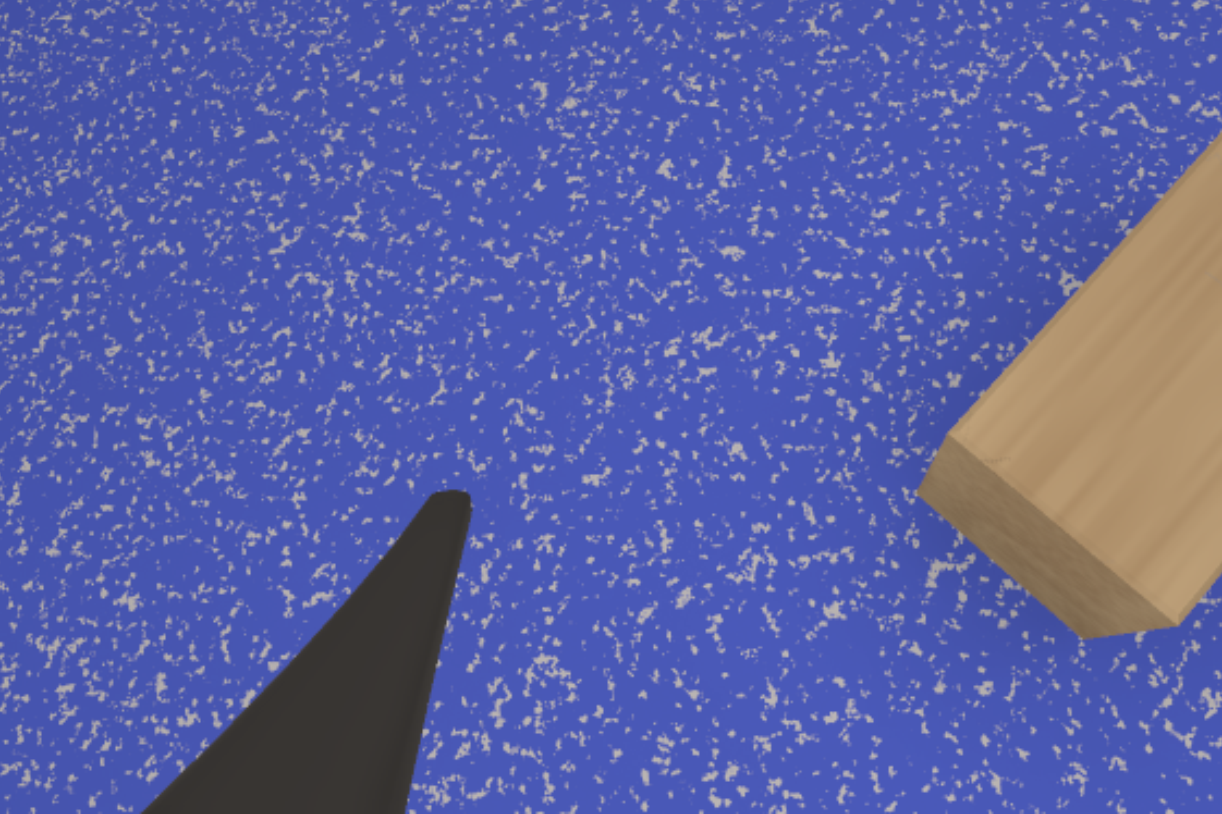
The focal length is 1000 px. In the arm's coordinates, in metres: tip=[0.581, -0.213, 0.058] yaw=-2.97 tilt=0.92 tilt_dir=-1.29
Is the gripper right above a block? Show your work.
Block: pixel (1207, 362)
Where the gripper would land, going straight down: (875, 577)
Gap right in the image: about 0.045 m
Gap up in the image: about 0.025 m
Image right, in the arm's axes = (cos(yaw), sin(yaw)) = (cos(-2.97), sin(-2.97)) = (-0.985, -0.171)
Image up, in the arm's axes = (-sin(yaw), cos(yaw)) = (0.171, -0.985)
Move = gap right * image right + gap up * image up = 0.045 * (-0.985, -0.171) + 0.025 * (0.171, -0.985) = (-0.040, -0.032) m
New position = tip + move = (0.581, -0.213) + (-0.040, -0.032) = (0.541, -0.245) m
Length of the move = sqrt((-0.040)^2 + (-0.032)^2) = 0.051 m
Lined up (within 0.02 m)? 0.051 >= 0.02, so no
